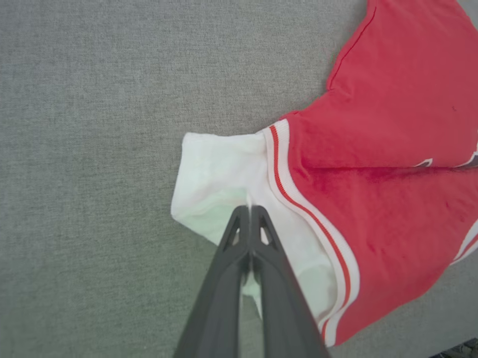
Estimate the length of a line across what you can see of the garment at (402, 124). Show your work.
Real size: about 20.5 cm
Edge pixels: (359, 26), (461, 259)
Size in pixels = sqrt((461 - 359)^2 + (259 - 26)^2) = 254 px
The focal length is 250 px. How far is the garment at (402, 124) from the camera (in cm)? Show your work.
Distance = focal length * real size / size in pixels = 250 * 20.5 / 254 = 20.2 cm
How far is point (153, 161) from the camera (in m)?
0.148
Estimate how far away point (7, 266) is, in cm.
12.1
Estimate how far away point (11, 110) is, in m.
0.139
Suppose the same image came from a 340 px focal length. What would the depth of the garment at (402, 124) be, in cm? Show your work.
Distance = focal length * real size / size in pixels = 340 * 20.5 / 254 = 27.4 cm
